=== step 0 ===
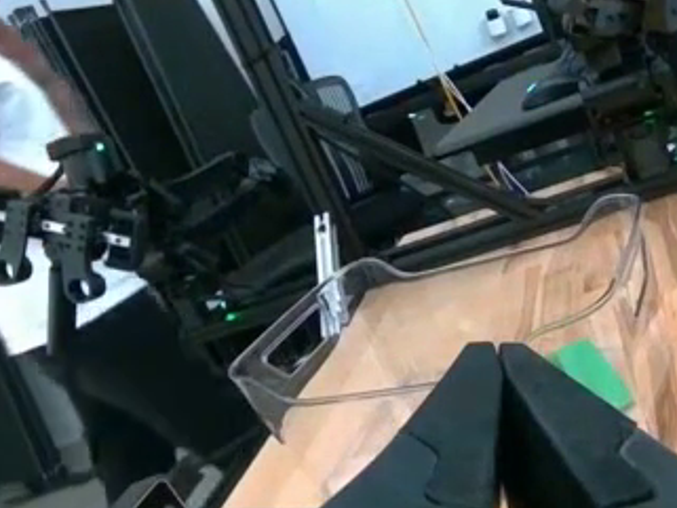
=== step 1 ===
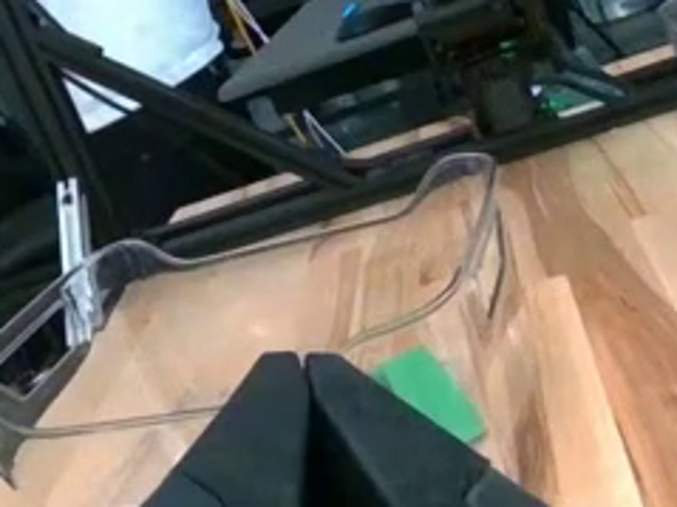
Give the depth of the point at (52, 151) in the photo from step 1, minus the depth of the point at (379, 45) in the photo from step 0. -2.86 m
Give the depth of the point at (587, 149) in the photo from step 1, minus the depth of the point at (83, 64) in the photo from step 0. -2.06 m
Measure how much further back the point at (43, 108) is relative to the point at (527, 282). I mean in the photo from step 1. ~0.20 m
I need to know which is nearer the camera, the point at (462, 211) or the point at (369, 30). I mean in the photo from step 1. The point at (462, 211)
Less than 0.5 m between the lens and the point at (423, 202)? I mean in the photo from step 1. No
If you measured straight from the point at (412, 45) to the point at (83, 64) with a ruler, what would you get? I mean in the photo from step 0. ~1.61 m
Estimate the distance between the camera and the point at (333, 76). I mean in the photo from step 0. ~3.47 m
